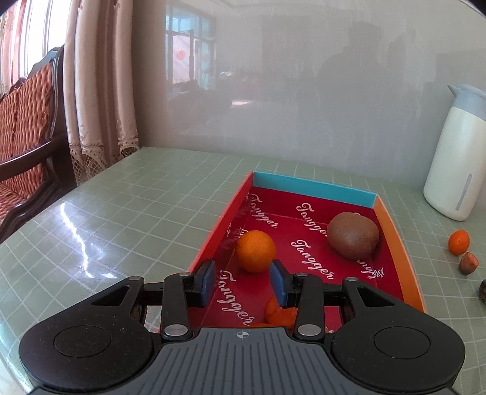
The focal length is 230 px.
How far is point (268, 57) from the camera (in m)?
0.397
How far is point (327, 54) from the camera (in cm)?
35.5
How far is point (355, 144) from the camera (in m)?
0.429
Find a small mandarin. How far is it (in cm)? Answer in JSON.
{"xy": [255, 250], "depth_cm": 19.9}
